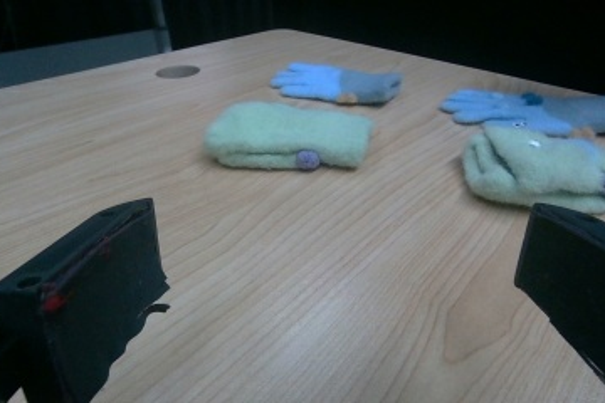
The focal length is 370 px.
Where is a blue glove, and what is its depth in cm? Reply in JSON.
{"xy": [318, 81], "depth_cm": 36.4}
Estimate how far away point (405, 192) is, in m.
0.23
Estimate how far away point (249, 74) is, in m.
0.41
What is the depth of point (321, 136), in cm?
24.5
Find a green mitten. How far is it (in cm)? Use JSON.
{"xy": [271, 136], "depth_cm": 24.3}
